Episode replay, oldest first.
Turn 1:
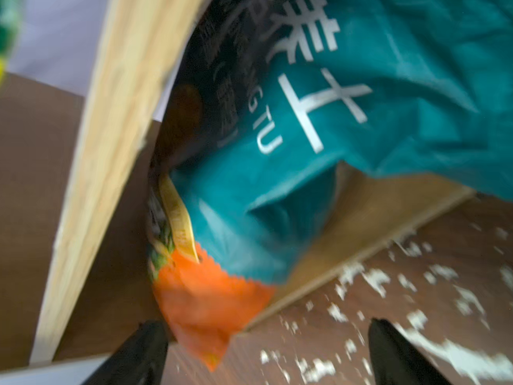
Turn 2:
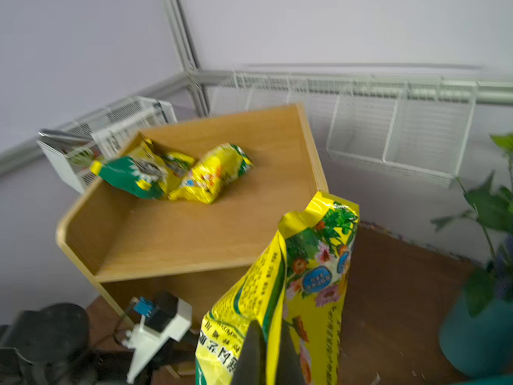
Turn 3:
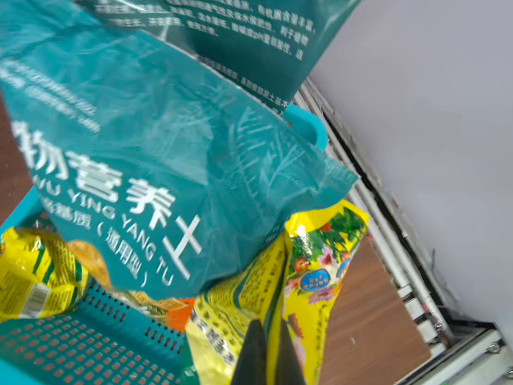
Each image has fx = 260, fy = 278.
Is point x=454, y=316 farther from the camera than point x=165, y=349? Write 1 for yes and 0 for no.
1
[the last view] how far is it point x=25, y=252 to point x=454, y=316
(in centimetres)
55.5 cm
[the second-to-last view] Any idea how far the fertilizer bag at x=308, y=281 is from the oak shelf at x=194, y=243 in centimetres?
Close to 29.0 cm.
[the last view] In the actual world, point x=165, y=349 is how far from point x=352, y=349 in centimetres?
I'd say 23.9 cm.
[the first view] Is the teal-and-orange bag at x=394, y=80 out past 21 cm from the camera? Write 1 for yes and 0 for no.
0
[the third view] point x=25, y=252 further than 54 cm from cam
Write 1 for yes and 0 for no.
0
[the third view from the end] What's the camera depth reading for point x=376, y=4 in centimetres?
Estimated at 9.0 cm.
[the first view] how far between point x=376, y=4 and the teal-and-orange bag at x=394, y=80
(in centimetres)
About 2.5 cm.
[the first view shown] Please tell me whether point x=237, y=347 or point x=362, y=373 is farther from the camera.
point x=237, y=347
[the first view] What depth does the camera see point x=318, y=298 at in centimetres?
20.6 cm.
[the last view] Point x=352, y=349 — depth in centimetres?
I'd say 34.8 cm.
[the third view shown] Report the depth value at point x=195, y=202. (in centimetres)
13.4 cm.
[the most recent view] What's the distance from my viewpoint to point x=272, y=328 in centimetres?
It's 8.4 cm away.
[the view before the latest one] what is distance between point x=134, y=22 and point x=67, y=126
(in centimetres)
I'd say 32.2 cm.
